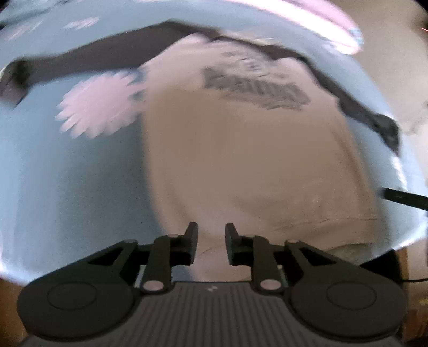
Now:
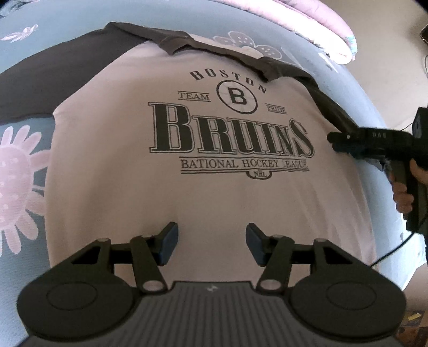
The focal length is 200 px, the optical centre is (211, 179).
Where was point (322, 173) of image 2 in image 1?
[314, 113]
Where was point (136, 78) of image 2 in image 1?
[193, 53]
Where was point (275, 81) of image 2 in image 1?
[281, 59]
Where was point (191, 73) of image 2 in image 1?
[225, 52]
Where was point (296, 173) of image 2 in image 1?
[293, 109]
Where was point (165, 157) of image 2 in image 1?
[215, 89]
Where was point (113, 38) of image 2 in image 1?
[172, 29]
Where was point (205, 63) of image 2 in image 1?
[233, 47]
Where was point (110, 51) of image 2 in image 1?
[173, 37]
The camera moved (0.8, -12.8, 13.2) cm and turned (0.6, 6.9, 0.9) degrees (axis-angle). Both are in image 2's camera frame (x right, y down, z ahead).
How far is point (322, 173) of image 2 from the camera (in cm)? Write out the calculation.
Match in image 1: (314, 113)
Lens distortion: too large to triangulate
Depth ≈ 25.5 cm
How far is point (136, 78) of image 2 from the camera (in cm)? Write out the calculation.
Match in image 1: (193, 53)
Lens distortion: too large to triangulate
Depth ≈ 20.4 cm
